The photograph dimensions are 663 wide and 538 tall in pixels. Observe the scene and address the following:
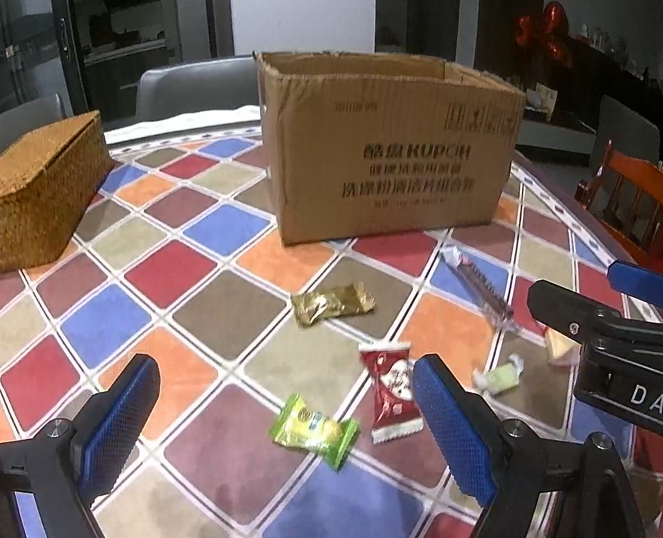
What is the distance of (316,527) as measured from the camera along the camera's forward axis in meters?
0.144

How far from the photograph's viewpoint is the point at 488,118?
0.846ft

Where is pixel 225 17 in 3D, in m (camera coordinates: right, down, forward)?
(-0.374, -0.978, 1.026)

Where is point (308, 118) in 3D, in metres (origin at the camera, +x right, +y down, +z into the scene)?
(-0.014, -0.107, 0.228)

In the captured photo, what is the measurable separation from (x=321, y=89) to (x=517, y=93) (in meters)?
0.181

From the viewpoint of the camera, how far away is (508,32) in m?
1.876

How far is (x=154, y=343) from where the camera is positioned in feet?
0.725

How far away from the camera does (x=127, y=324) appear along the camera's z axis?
231 mm

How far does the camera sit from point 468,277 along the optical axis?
0.900 ft

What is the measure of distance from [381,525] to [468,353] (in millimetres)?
134

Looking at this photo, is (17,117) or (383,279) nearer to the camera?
(383,279)

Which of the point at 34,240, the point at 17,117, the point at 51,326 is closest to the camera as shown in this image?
the point at 51,326

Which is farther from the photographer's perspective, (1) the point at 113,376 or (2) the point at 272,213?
(2) the point at 272,213

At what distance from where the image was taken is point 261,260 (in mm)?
294

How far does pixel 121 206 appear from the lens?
0.352m

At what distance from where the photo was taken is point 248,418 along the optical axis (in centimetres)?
18.9

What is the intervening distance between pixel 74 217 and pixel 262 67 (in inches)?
10.83

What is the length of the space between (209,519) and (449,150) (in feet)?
1.040

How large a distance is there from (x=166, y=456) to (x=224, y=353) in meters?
0.082

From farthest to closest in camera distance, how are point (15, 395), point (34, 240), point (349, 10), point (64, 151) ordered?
point (349, 10) → point (64, 151) → point (34, 240) → point (15, 395)

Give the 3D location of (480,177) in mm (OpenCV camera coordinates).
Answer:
(146, -86, 302)

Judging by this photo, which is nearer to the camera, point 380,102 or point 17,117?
point 380,102
